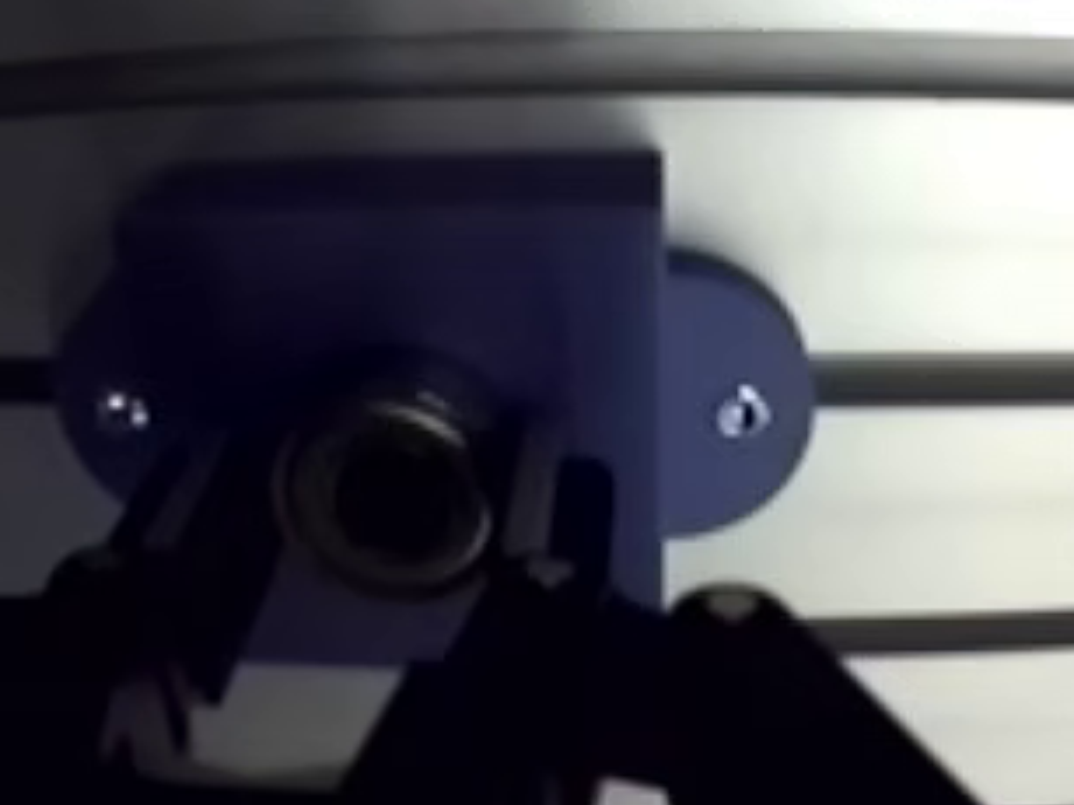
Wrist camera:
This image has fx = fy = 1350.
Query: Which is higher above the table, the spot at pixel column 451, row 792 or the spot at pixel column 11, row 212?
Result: spot at pixel column 451, row 792
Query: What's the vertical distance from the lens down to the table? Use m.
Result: 0.185
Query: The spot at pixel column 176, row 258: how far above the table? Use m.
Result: 0.022
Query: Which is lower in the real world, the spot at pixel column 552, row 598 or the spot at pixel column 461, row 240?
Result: spot at pixel column 461, row 240
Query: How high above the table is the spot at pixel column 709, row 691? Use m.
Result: 0.089
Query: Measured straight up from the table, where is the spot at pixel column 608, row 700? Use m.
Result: 0.085
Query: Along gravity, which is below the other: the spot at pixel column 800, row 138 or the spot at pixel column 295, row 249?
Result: spot at pixel column 800, row 138
